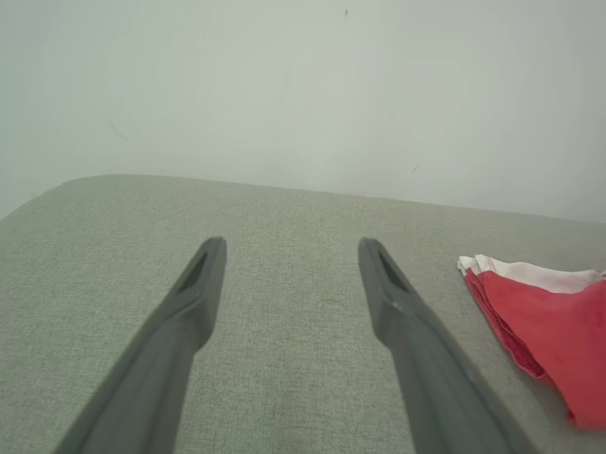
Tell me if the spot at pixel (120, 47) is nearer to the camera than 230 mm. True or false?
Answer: False
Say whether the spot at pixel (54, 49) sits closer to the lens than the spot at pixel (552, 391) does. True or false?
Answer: False
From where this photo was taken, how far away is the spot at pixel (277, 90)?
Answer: 591 mm
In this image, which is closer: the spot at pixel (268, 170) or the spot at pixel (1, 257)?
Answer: The spot at pixel (1, 257)
